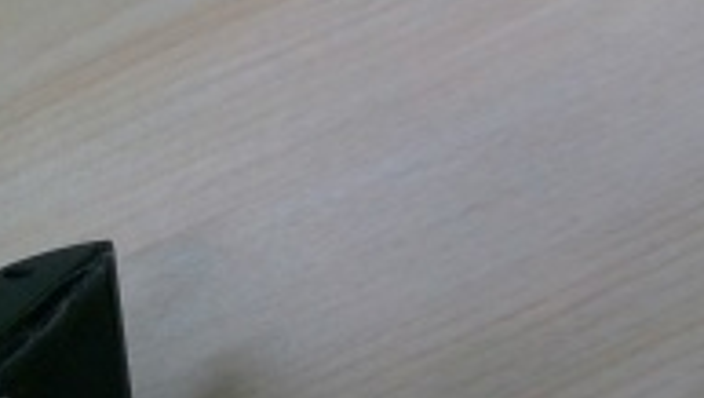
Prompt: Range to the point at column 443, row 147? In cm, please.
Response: 11.9 cm

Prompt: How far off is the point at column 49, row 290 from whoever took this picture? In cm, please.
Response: 8.1 cm

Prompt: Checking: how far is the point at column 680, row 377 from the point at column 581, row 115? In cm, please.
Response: 4.1 cm

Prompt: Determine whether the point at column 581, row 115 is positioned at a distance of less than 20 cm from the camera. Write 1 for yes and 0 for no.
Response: 1

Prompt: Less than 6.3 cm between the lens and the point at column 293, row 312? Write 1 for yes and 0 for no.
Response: 0

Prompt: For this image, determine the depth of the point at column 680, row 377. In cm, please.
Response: 10.2 cm

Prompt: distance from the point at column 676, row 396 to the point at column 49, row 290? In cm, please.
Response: 7.8 cm

